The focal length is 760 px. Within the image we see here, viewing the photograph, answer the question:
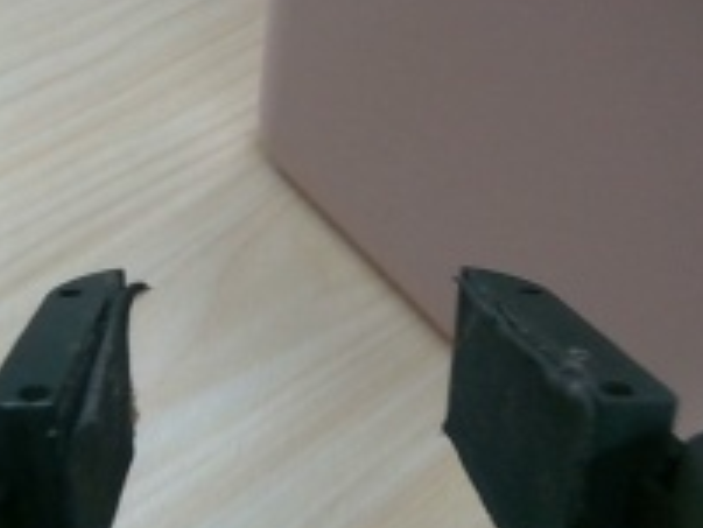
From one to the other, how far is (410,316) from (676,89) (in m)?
0.10

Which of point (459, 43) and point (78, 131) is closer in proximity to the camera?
point (459, 43)

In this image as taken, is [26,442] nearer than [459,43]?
Yes

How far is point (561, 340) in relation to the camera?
87 millimetres

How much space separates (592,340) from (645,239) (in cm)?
6.9

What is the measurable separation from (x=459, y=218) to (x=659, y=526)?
112mm

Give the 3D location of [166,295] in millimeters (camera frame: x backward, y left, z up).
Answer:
(-203, 51, -9)

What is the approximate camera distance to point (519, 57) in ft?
0.48

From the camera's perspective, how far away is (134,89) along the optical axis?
0.24m

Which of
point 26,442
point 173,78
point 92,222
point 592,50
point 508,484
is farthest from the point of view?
point 173,78

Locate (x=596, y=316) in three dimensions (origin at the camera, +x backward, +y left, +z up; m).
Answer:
(-0.168, -0.050, -0.011)

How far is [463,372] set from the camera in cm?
10.3

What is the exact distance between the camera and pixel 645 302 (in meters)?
0.16

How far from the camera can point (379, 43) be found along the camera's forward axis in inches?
6.79

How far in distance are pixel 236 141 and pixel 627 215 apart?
12.8 centimetres

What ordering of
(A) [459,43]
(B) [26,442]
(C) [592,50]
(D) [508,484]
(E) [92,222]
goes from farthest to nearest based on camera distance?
(E) [92,222]
(A) [459,43]
(C) [592,50]
(D) [508,484]
(B) [26,442]

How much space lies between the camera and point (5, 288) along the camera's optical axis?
0.637 ft

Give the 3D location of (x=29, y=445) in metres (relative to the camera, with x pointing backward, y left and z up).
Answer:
(-0.068, 0.030, -0.017)

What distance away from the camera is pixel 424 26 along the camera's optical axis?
16.0 cm

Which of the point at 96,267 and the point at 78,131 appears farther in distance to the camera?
the point at 78,131

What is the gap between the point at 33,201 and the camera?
8.31 inches

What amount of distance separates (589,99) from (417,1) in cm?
4.1
